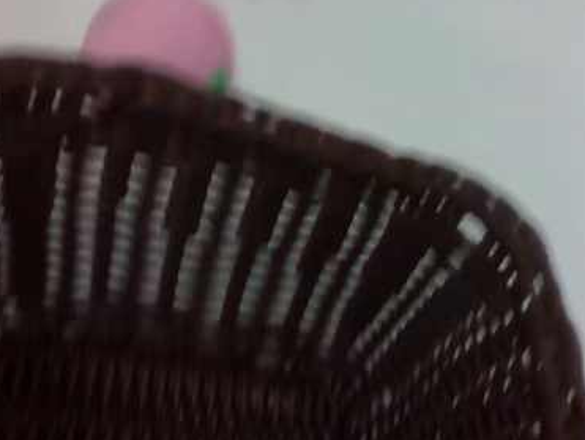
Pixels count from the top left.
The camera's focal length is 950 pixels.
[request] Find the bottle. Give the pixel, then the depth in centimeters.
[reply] Can't see any bottle.
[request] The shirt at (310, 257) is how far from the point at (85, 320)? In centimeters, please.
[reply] Shirt not visible.
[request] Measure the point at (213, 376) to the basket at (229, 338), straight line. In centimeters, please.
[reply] 1.8
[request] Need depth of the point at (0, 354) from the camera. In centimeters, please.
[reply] 36.3
